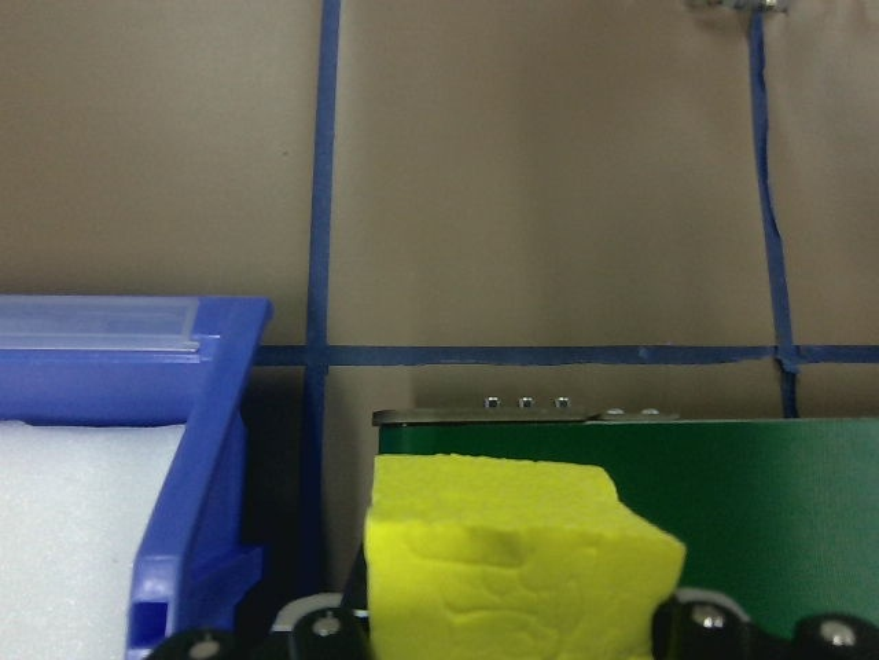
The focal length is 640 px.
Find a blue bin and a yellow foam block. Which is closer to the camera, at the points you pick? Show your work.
Blue bin: at (87, 360), depth ≈ 23.6 cm
Yellow foam block: at (499, 557), depth ≈ 11.0 cm
Comparison: 11.0 < 23.6
Closer to the camera: yellow foam block
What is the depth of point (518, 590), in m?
0.110
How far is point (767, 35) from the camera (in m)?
0.371
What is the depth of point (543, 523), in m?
0.113
